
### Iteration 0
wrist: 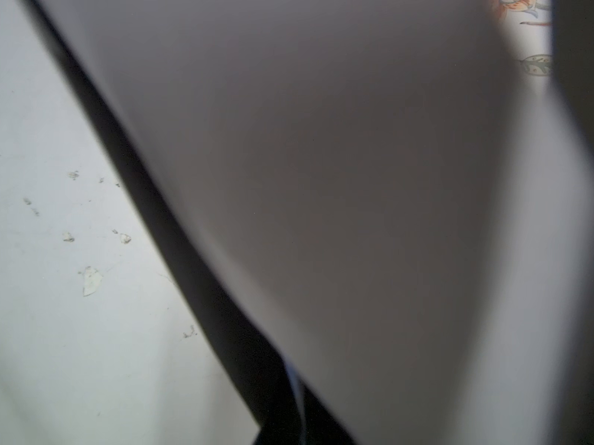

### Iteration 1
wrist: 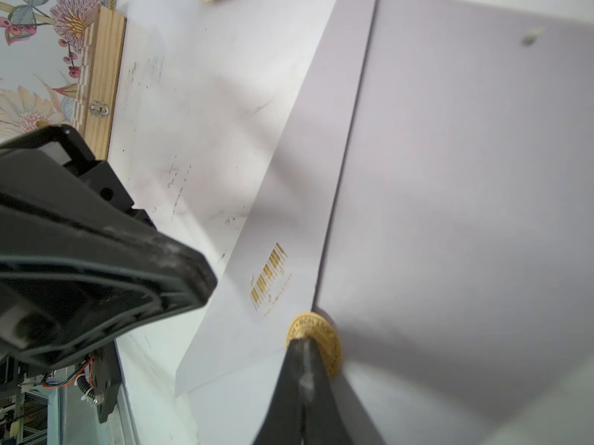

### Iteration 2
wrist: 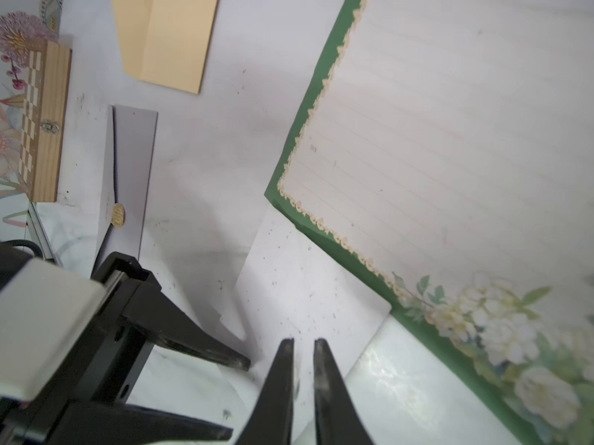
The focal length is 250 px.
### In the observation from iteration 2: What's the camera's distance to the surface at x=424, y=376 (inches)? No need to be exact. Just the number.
4

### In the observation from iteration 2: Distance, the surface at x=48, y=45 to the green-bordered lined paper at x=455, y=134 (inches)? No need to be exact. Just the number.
22

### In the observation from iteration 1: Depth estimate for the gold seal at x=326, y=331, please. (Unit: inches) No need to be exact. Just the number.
4

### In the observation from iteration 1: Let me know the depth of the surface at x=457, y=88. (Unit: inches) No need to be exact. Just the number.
3

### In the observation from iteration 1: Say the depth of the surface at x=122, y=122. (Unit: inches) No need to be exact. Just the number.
13

